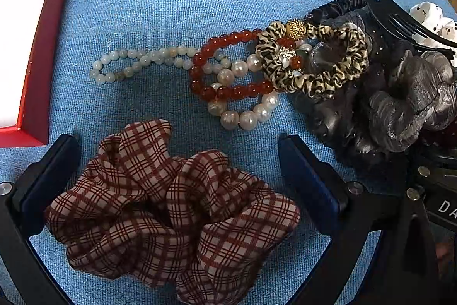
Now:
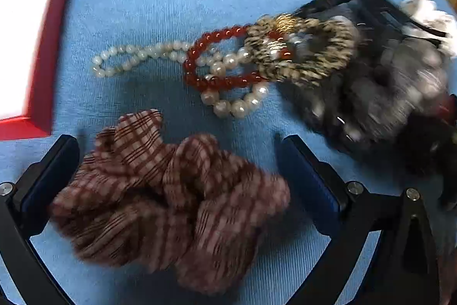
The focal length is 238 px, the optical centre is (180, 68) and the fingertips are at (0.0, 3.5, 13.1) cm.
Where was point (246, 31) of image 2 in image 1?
[256, 37]
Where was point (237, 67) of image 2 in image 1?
[246, 75]
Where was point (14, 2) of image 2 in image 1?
[10, 0]
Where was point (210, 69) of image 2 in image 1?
[218, 77]
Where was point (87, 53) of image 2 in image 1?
[87, 58]
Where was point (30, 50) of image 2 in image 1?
[27, 54]
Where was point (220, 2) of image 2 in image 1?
[226, 4]
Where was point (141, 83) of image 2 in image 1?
[143, 90]
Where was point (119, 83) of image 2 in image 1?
[120, 90]
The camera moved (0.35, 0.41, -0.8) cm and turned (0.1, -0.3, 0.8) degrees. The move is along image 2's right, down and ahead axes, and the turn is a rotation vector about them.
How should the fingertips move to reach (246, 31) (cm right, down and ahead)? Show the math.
Match in image 1: (256, 37)
Lens distortion: small
With the camera's turn undone = (256, 37) rotated by (-0.1, 0.3, -0.8) degrees = (257, 36)
Disparity in x = 257 - 246 = 11 px
Pixels from centre = 257 - 180 = 77 px
Depth = (focal length × move right - pixels from centre × move ahead) / disparity = (238 × 0.35 - 77 × (-0.8)) / 11 = (83.3 - (-61.6)) / 11 = 144.9 / 11 = 13.2 cm
Right of the camera = (x - centre x) × depth / focal length = (246 - 180) × 13.2 / 238 = 3.7 cm
Down from the camera = (y - centre y) × depth / focal length = (31 - 68) × 13.2 / 238 = -2.1 cm
From the fingertips = (right, down, depth) - fingertips = (3.7, -2.1, 13.2) - (0.0, 3.5, 13.1) = (3.7, -5.6, 0.1) cm
Between the fingers? no
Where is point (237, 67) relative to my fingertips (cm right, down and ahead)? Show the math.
Match in image 1: (246, 75)
Lens distortion: small
With the camera's turn undone = (246, 75) rotated by (-0.1, 0.3, -0.8) degrees = (247, 74)
Disparity in x = 247 - 237 = 10 px
Pixels from centre = 247 - 180 = 67 px
Depth = (focal length × move right - pixels from centre × move ahead) / disparity = (238 × 0.35 - 67 × (-0.8)) / 10 = (83.3 - (-53.6)) / 10 = 136.9 / 10 = 13.7 cm
Right of the camera = (x - centre x) × depth / focal length = (237 - 180) × 13.7 / 238 = 3.3 cm
Down from the camera = (y - centre y) × depth / focal length = (67 - 68) × 13.7 / 238 = -0.1 cm
From the fingertips = (right, down, depth) - fingertips = (3.3, -0.1, 13.7) - (0.0, 3.5, 13.1) = (3.3, -3.6, 0.6) cm
Between the fingers? no
